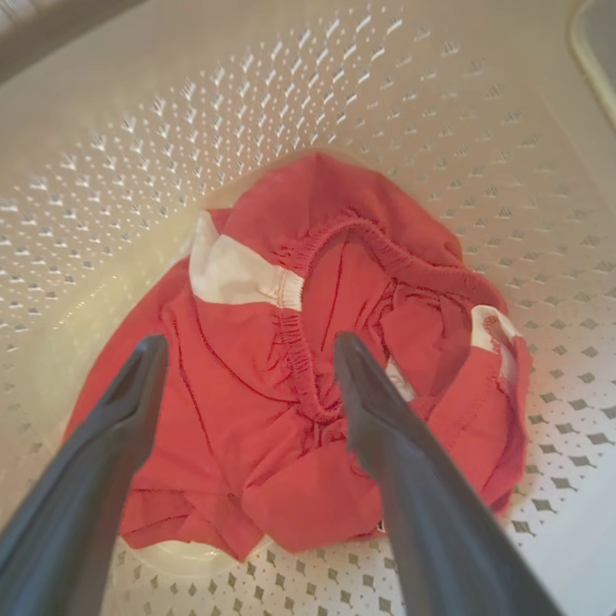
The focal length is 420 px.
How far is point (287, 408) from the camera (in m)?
0.233
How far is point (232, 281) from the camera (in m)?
0.226
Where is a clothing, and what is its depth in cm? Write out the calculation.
Position in the image: (248, 393)
Opposite edges: (254, 183), (329, 545)
Apparent size = √((329 - 254)² + (545 - 183)²) = 370 px
Physical size ≈ 19.0 cm
Depth = focal length × physical size / apparent size = 420 × 19.0 / 370 = 21.6 cm
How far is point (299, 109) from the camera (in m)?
0.184
